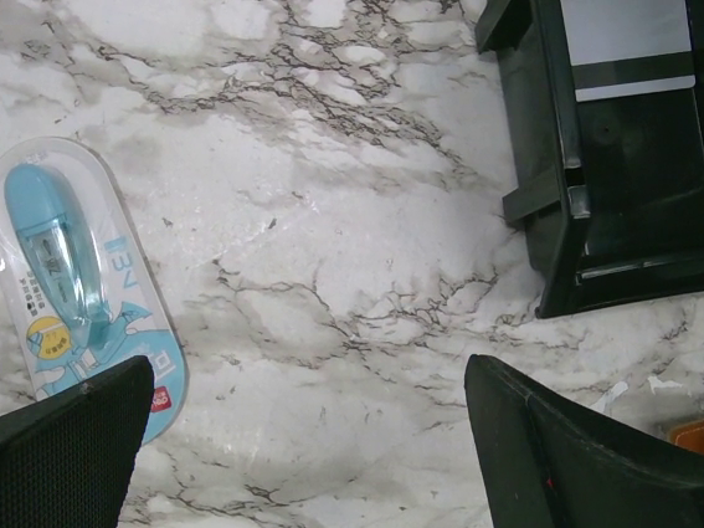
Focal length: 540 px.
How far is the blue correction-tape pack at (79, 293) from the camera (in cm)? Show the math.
True size: about 7.6 cm
Opposite edges: (12, 321), (146, 267)
Size in pixels = sqrt((146 - 12)^2 + (321 - 267)^2) = 144 px
Distance from the camera = focal length * true size / size in pixels = 540 * 7.6 / 144 = 28.5 cm
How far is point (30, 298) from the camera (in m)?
0.280
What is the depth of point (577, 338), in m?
0.281
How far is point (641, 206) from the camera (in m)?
0.278
